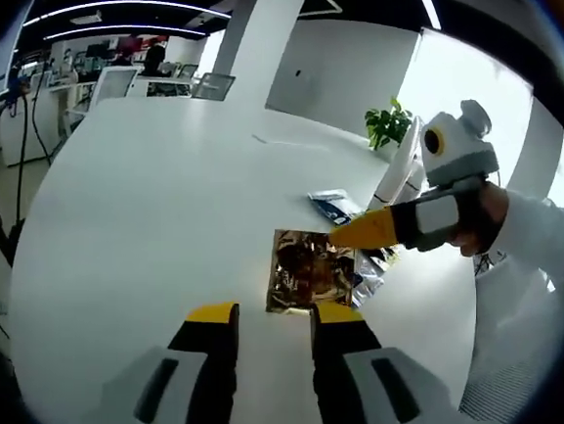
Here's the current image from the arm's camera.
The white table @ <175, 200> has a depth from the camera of 20.3 centimeters.
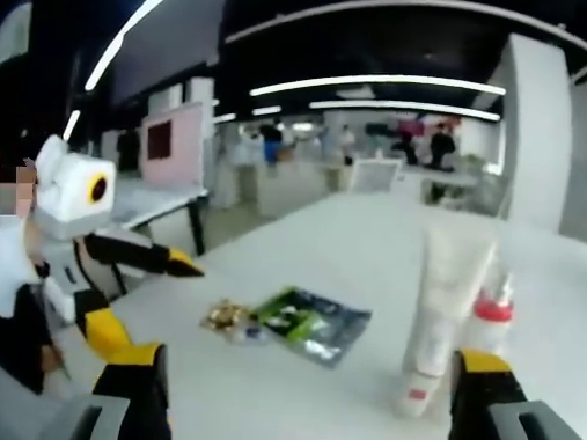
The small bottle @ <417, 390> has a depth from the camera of 15.0 centimeters.
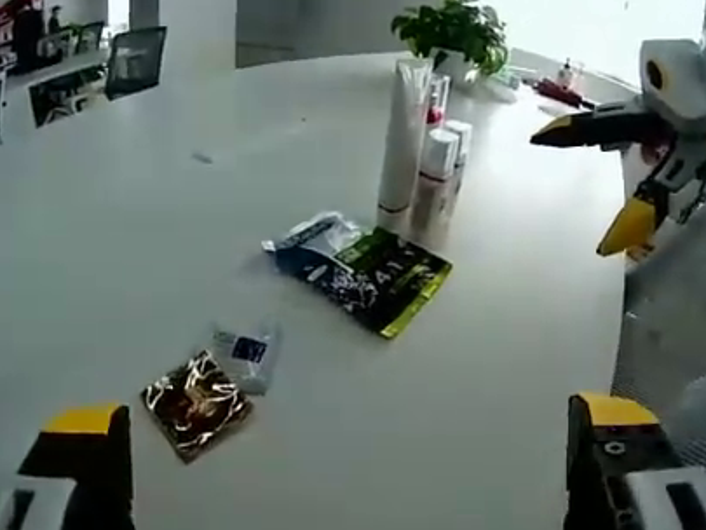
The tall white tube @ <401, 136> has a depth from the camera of 32.2 centimeters.
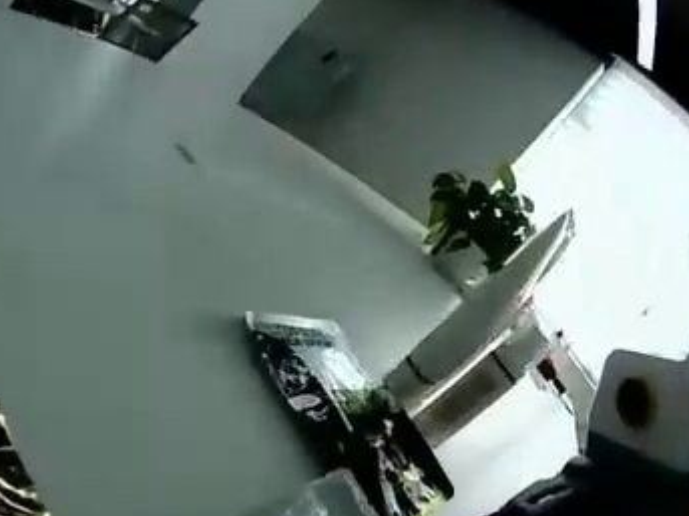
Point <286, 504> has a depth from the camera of 14.9 centimeters.
